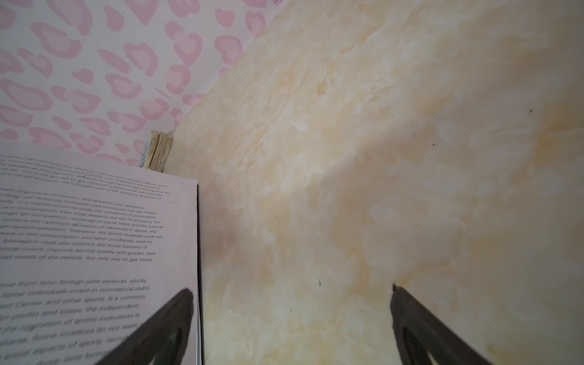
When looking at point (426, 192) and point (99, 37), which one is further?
point (99, 37)

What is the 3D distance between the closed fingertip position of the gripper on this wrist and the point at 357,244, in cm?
10.5

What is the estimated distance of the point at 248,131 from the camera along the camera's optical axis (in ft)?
1.093

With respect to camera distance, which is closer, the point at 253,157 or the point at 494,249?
the point at 494,249

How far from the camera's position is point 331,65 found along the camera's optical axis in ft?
0.877

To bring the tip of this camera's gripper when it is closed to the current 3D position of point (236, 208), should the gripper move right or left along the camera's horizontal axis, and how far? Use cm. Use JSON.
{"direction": "left", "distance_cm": 7.6}

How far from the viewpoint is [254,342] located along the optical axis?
0.690 ft

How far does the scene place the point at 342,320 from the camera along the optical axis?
0.554 feet

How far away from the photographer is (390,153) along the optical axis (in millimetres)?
188

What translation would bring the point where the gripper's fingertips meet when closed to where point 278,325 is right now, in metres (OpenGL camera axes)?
(-0.011, -0.080, -0.107)

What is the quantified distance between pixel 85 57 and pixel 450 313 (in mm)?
671

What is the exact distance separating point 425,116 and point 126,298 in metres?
0.349

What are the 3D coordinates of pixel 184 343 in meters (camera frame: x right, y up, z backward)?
(-0.045, -0.063, -0.086)

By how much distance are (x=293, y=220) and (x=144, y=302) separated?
192mm

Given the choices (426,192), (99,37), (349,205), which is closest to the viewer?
(426,192)

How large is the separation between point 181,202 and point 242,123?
160mm

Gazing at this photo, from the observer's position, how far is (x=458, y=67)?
175 millimetres

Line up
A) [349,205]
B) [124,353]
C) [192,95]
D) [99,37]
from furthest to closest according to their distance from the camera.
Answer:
[192,95] → [99,37] → [349,205] → [124,353]

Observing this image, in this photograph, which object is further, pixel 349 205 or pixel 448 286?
pixel 349 205

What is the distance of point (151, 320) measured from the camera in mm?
73

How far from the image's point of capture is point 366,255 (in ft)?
0.568

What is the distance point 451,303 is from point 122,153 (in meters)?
0.783

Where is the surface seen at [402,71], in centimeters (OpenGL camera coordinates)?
(11.3, 10.6, -20.5)

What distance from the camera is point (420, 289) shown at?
0.145 metres

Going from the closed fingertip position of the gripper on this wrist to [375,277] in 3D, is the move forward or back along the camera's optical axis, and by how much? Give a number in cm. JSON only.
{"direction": "forward", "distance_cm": 7.0}

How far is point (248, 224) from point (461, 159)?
0.738 feet

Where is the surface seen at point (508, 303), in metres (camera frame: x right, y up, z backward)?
(0.129, -0.066, -0.120)
